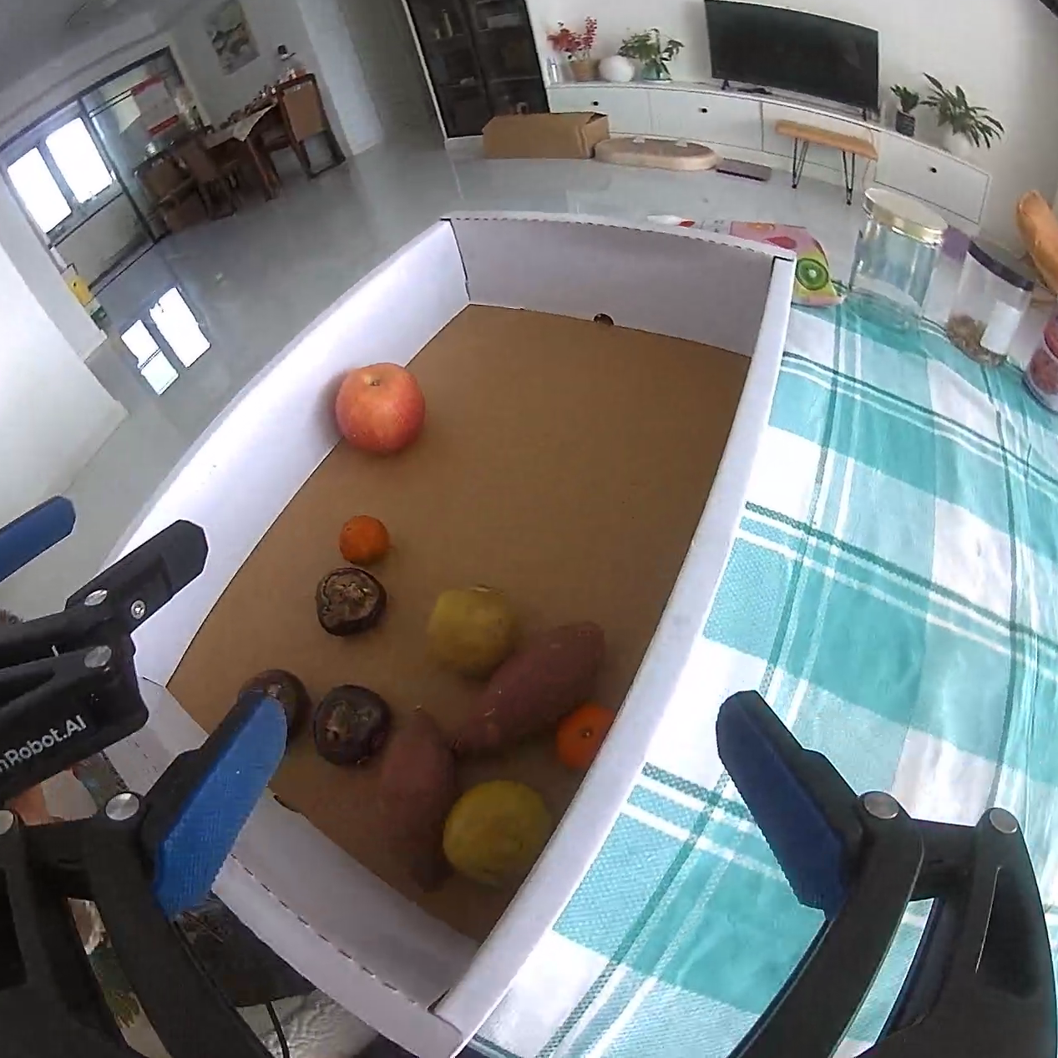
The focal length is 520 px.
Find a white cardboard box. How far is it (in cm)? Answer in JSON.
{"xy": [417, 980], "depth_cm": 13.2}
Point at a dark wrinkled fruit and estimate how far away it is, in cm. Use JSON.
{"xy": [353, 716], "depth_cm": 25.0}
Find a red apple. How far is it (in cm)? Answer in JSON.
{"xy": [381, 403], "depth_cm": 33.6}
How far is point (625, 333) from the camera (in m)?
0.398
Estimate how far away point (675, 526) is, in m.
0.297
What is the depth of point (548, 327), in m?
0.421
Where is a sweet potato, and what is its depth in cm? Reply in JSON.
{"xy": [548, 679], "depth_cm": 23.2}
